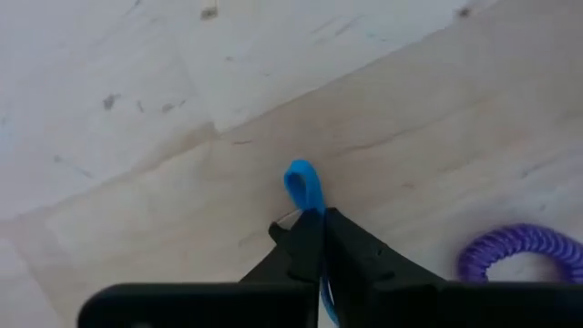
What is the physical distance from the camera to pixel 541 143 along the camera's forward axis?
9.0cm

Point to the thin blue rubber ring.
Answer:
(303, 186)

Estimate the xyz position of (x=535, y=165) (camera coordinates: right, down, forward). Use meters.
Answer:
(0.076, 0.000, 0.092)

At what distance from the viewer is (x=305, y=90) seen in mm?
92

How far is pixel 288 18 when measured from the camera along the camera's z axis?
3.48 inches

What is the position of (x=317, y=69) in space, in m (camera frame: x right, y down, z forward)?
(0.007, -0.030, 0.091)

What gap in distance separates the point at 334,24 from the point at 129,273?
11.1cm

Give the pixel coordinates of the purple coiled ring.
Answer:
(518, 252)

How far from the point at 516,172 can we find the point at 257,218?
85 millimetres

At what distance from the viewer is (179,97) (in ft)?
0.31

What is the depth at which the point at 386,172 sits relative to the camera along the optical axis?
0.311ft

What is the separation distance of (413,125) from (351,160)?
0.072ft

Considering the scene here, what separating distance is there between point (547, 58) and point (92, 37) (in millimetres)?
139

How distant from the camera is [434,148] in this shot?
0.09 m

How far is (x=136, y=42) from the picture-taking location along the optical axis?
0.303 ft

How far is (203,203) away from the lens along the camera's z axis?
0.10 metres
